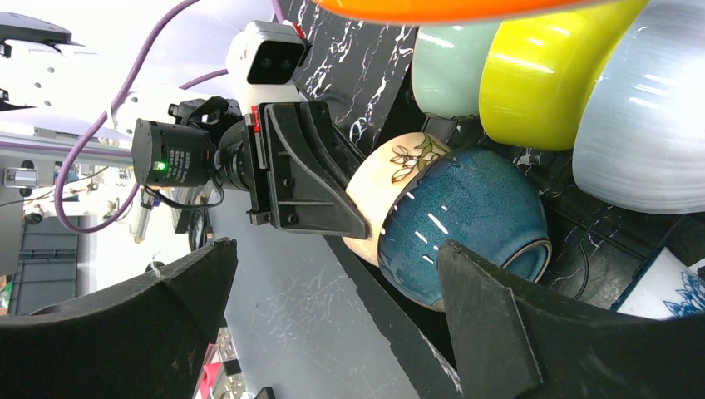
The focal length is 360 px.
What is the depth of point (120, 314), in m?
0.07
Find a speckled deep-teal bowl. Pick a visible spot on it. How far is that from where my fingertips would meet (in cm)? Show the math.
Where the fingertips would meet: at (334, 246), depth ≈ 14.9 cm
Speckled deep-teal bowl: at (468, 201), depth ≈ 21.0 cm
Forward = object depth - fingertip depth = 21.0 - 14.9 = 6.1 cm
Right of the fingertips ≈ 7.5 cm
Down from the fingertips ≈ -1.9 cm
Distance = sqrt(forward^2 + right^2 + down^2) = sqrt(6.1^2 + 7.5^2 + (-1.9)^2) = 9.9 cm
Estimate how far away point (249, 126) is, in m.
0.28
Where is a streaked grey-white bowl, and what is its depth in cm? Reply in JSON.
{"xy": [639, 143], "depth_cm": 14.5}
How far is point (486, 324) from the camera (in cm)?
9.6
